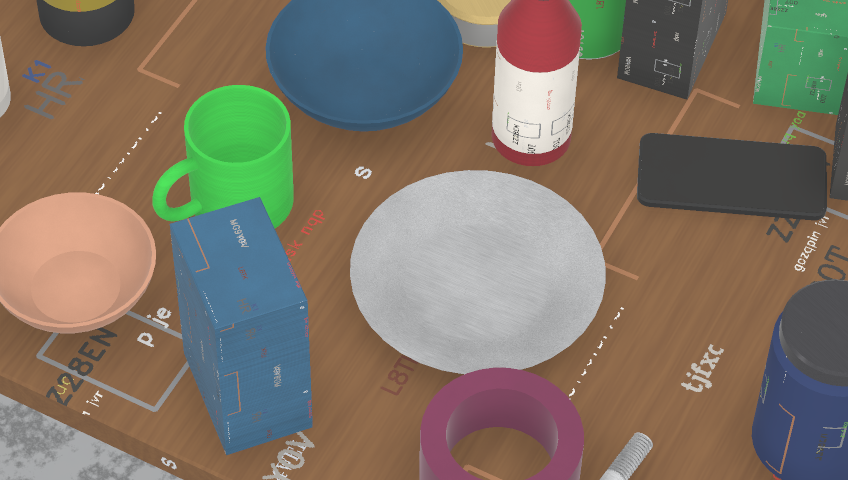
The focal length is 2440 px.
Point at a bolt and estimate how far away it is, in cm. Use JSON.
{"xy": [629, 458], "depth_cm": 167.3}
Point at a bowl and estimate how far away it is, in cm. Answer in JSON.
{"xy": [364, 59], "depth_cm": 191.1}
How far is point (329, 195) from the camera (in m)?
1.833
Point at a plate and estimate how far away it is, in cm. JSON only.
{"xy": [477, 272], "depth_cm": 178.6}
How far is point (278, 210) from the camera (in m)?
1.800
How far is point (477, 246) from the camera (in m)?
1.800
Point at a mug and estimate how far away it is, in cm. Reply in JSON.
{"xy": [233, 139], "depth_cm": 183.0}
